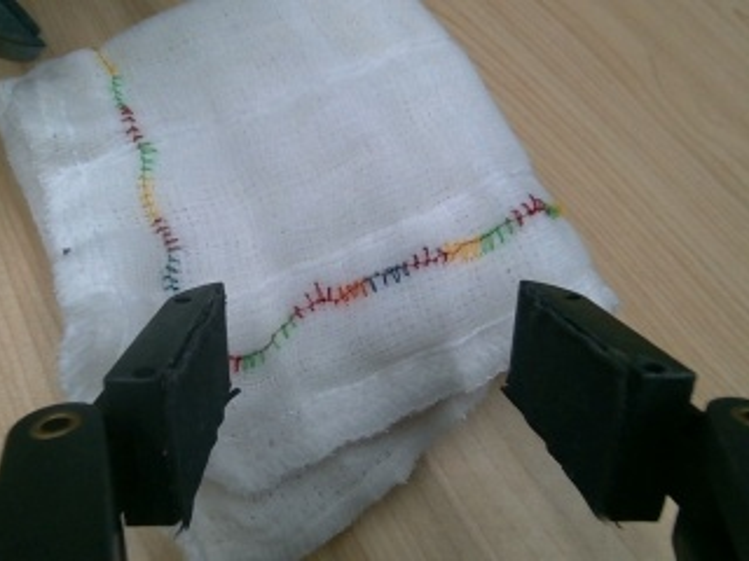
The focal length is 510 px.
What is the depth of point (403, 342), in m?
0.12
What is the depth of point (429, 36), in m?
0.14
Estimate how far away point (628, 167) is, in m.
0.18
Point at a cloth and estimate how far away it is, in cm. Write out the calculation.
Location: (270, 150)
Edges: (62, 371), (492, 106)
Span in pixels = sqrt((492 - 62)^2 + (371 - 106)^2) = 505 px
True span: about 11.8 cm
Depth = focal length * true span / span in pixels = 510 * 11.8 / 505 = 11.9 cm
